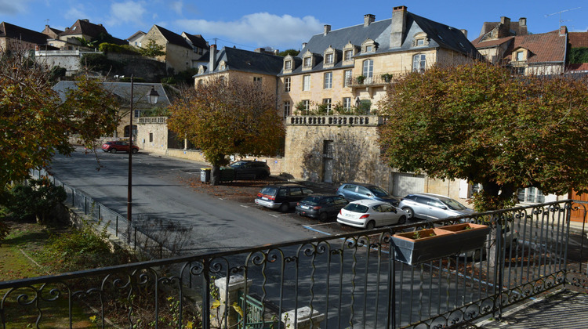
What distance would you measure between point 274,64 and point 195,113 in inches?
1079

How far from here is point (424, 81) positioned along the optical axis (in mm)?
15344

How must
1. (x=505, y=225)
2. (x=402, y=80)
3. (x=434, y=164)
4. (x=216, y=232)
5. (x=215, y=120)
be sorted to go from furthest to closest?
(x=215, y=120), (x=402, y=80), (x=216, y=232), (x=434, y=164), (x=505, y=225)

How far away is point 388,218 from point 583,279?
12.0 meters

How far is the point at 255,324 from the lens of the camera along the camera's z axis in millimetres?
5695

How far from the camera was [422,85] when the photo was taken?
15141 millimetres

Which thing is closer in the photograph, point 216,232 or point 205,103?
point 216,232

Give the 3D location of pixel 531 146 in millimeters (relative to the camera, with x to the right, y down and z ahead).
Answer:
(6685, -497, 11469)

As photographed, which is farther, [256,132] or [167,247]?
[256,132]

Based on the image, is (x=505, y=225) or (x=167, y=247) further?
(x=167, y=247)

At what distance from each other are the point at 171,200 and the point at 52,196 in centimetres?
656

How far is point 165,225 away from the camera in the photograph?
16375mm

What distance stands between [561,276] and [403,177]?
20.3 m

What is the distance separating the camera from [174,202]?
22422mm

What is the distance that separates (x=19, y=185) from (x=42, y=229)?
2.75 m

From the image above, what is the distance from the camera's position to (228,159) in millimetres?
30094

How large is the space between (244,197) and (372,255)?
12225 mm

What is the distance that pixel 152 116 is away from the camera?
168 feet

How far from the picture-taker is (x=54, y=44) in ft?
256

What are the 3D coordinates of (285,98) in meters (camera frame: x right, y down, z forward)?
(-1.02, -8.21, 50.41)

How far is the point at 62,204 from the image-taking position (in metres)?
17.5

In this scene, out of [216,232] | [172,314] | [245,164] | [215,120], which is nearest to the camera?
[172,314]

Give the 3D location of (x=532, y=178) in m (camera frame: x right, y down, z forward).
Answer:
(7.27, 0.44, 12.40)
